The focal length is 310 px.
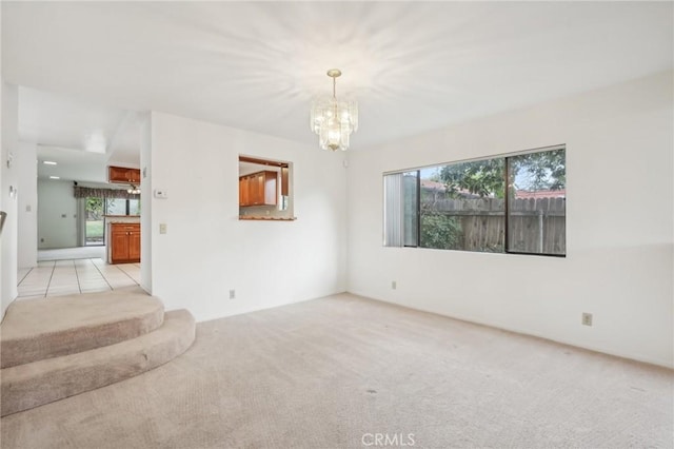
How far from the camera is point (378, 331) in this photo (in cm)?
372

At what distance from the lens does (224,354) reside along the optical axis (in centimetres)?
304

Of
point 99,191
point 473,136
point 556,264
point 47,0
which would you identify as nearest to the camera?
point 47,0

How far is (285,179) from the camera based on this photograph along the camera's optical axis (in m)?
6.17

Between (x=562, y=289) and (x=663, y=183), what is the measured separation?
1294mm

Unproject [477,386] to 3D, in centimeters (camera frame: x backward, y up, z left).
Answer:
(-245, -128, -111)

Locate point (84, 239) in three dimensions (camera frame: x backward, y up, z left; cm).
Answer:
(-1192, -59, 970)

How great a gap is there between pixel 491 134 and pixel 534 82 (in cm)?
97

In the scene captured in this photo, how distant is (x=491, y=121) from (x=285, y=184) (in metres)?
3.82

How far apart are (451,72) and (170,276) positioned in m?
3.78

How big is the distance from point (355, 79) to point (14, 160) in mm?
3598

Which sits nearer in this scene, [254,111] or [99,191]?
[254,111]

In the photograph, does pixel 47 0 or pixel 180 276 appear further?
pixel 180 276

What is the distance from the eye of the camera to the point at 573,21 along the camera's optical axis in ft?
6.69

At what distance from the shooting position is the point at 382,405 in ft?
7.20

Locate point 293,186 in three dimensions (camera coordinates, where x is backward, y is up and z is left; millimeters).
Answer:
(-5070, 629, 715)

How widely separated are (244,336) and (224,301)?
3.05 ft

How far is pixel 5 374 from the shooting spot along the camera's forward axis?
219cm

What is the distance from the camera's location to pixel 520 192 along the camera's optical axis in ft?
12.4

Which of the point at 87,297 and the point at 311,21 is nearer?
the point at 311,21

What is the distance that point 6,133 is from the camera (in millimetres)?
2939

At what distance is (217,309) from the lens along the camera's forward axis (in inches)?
166

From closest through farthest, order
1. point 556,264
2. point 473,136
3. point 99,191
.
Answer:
point 556,264
point 473,136
point 99,191
